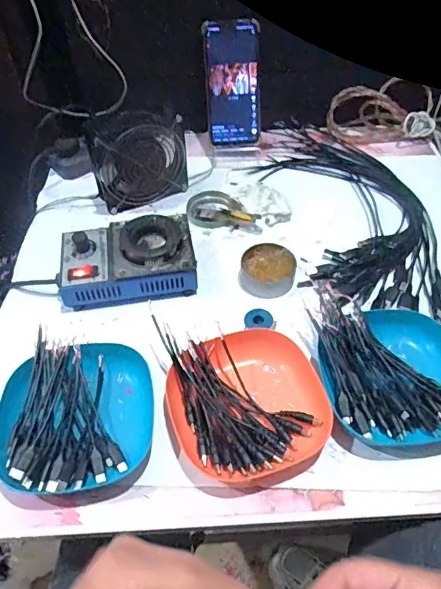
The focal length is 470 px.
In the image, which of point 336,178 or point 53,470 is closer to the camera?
point 53,470

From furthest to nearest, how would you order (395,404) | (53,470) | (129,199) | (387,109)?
(387,109), (129,199), (395,404), (53,470)

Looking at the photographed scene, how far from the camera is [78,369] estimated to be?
45.9 centimetres

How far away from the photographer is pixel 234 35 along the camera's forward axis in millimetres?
640

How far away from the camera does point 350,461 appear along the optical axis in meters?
0.418

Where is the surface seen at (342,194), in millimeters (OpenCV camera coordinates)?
(165, -135, 640)

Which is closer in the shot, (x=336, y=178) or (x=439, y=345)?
(x=439, y=345)

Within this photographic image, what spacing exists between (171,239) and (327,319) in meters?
0.189

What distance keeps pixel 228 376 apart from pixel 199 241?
0.201m

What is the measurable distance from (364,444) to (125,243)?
1.049 feet

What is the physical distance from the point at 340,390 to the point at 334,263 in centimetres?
17.7

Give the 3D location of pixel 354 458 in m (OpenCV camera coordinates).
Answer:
(0.119, 0.146, 0.419)

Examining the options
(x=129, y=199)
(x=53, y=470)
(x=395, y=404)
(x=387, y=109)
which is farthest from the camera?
(x=387, y=109)

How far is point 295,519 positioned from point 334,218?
376 mm

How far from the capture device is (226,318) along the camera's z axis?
514 millimetres

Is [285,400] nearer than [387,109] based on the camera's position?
Yes

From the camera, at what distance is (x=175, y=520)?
0.392 metres

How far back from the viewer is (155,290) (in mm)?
527

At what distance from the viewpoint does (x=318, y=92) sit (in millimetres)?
734

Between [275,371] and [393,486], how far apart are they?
0.472 ft

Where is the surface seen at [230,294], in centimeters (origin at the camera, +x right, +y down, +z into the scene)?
(1.2, 0.0, 54.8)

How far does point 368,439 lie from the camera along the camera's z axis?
0.421 m

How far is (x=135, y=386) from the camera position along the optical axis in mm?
450
